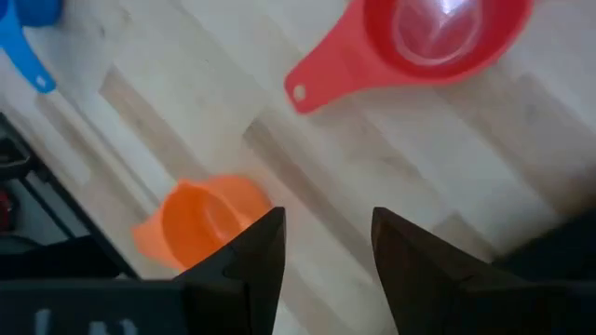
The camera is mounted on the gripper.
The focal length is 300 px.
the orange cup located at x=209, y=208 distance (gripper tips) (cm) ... 20.2
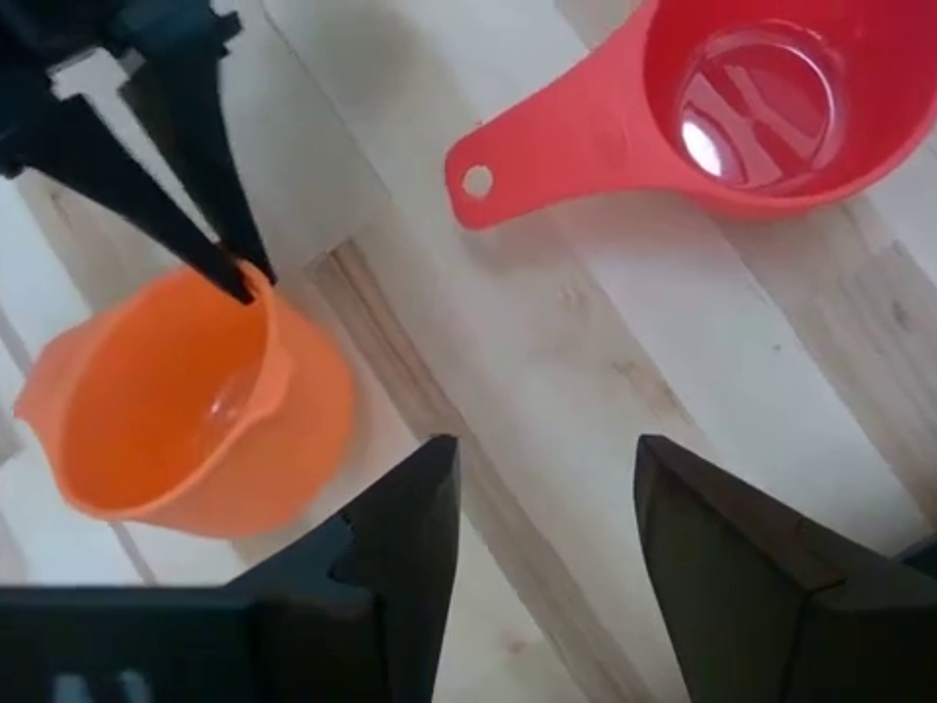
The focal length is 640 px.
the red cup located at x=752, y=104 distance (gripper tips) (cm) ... 16.0
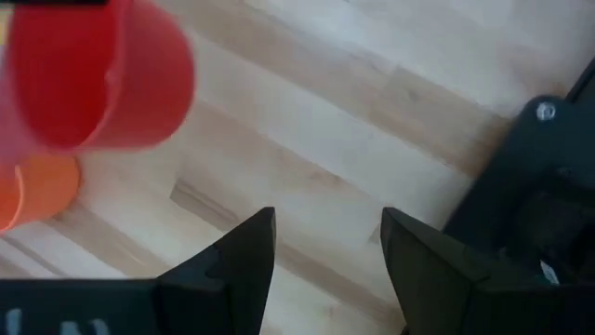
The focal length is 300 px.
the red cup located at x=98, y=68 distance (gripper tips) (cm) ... 12.8
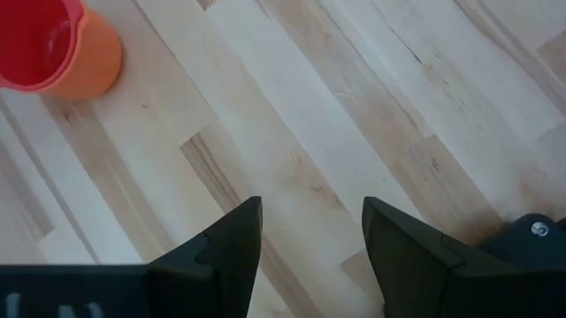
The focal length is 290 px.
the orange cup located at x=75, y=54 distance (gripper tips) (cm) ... 21.9
